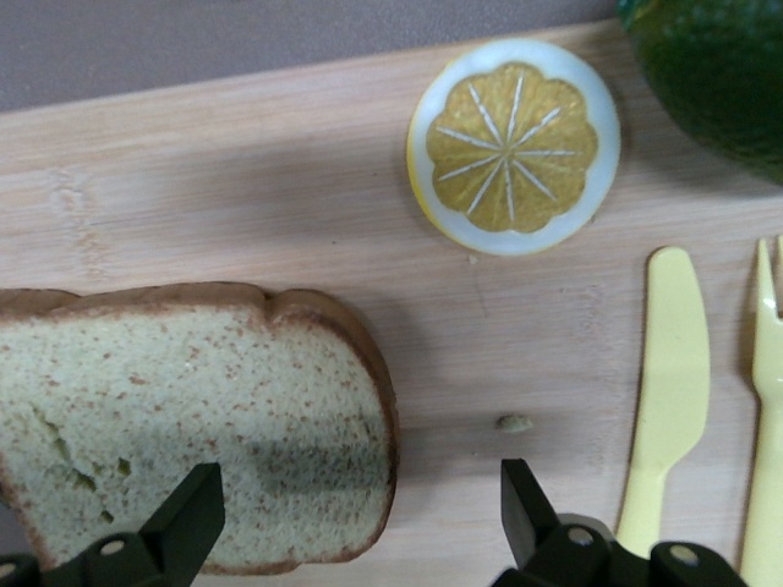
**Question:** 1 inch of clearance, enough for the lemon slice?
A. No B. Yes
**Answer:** A.

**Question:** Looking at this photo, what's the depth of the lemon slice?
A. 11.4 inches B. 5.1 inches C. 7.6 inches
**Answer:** B.

